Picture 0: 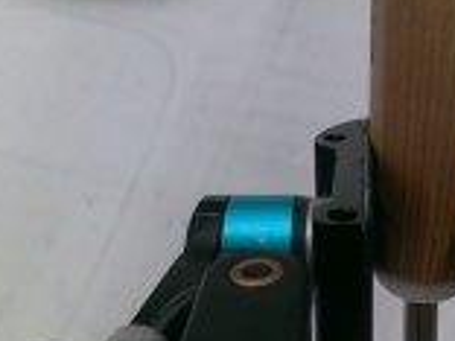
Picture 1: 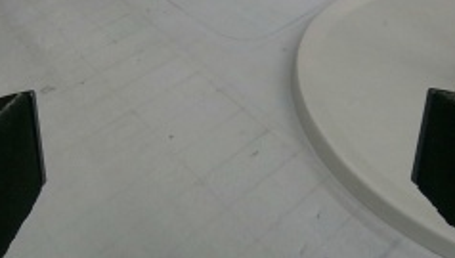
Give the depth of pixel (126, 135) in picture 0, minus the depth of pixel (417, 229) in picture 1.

2.9 inches

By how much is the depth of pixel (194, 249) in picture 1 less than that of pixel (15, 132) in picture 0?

3.4 inches

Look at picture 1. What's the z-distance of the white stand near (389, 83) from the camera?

9.2 inches

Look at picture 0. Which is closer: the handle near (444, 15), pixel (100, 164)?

the handle near (444, 15)

